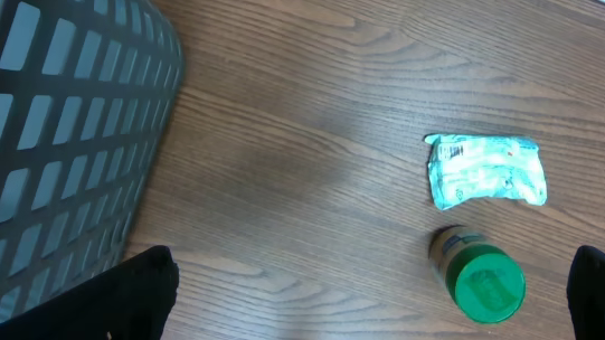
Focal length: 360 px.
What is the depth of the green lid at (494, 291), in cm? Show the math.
Real size ≈ 6.9 cm
Opposite edges: (457, 255), (515, 312)
Apparent size = sqrt((515 - 457)^2 + (312 - 255)^2) = 81 px
Depth = focal length * real size / apparent size = 360 * 6.9 / 81 = 30.7 cm
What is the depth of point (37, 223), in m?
0.193
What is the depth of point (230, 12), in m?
0.373
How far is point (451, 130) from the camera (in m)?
0.396
